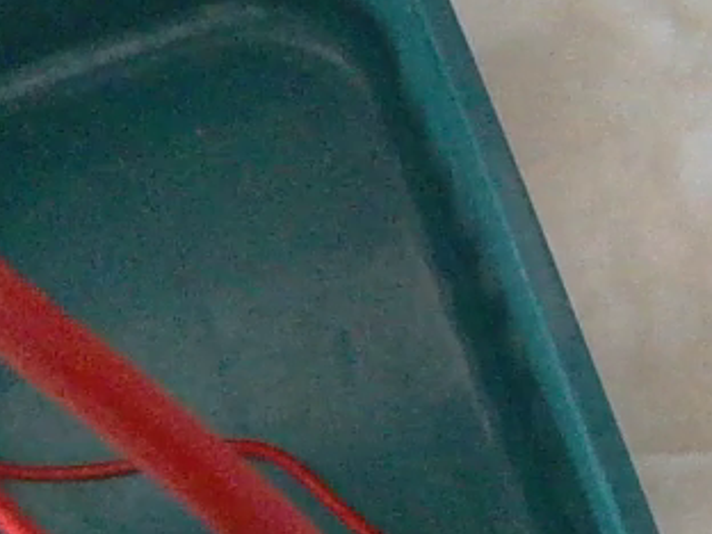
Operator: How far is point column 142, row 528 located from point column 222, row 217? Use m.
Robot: 0.074 m
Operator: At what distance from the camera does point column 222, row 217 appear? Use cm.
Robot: 22.0 cm
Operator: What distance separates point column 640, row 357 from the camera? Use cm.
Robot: 19.8 cm
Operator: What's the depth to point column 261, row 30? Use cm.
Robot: 22.9 cm
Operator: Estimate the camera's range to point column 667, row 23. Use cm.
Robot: 21.9 cm
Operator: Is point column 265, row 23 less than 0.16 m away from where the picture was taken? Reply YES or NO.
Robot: NO
